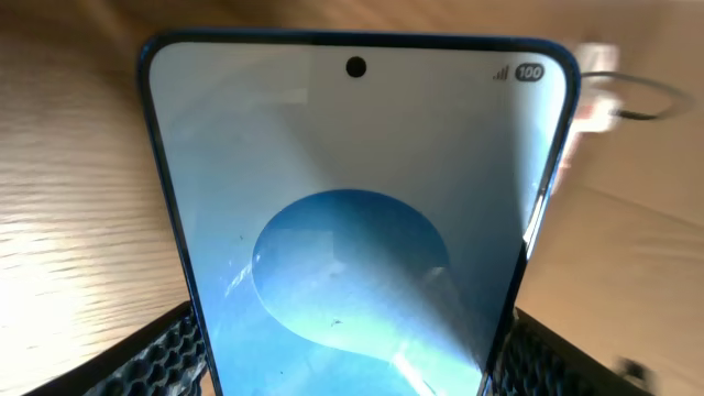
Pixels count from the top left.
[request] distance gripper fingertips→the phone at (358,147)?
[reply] Roughly 51 millimetres
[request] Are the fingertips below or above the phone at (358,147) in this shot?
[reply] Below
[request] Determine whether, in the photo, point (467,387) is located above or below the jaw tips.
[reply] Below
